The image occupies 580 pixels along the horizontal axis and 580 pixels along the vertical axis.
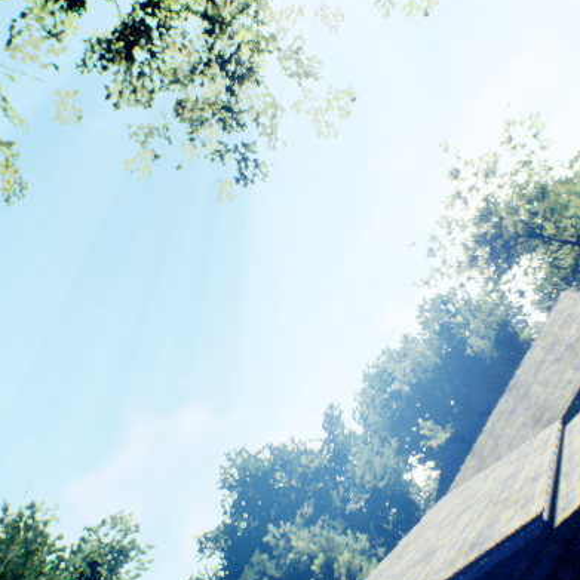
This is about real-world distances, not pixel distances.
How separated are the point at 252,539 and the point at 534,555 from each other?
156ft

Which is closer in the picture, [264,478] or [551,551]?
[551,551]

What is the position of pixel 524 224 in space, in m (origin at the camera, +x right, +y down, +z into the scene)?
(20.81, -5.70, 40.02)

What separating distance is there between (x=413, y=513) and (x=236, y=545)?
18.6 m

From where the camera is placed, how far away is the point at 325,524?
42.1 meters

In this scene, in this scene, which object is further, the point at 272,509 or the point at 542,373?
the point at 272,509

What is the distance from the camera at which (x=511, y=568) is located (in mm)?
5793

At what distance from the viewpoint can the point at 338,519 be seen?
145 feet

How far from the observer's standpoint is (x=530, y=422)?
15907mm

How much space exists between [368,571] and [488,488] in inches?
1127

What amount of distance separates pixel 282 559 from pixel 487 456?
26968 millimetres

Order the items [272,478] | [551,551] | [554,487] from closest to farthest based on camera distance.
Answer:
[551,551] < [554,487] < [272,478]

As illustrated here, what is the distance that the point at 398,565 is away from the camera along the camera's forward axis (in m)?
10.7

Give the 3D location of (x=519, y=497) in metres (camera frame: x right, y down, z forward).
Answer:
(3.83, 3.46, 7.32)

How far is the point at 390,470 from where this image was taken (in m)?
43.9

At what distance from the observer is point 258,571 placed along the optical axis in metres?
41.7

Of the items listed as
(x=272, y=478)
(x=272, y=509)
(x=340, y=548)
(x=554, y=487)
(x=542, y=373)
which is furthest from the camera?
(x=272, y=478)

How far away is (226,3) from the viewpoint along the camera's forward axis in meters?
12.7

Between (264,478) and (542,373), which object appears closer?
(542,373)

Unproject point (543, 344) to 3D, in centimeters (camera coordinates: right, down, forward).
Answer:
(1047, 227, 1831)

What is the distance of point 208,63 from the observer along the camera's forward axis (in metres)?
11.4

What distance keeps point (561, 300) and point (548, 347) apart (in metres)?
2.51

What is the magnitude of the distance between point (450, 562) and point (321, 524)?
42.1m
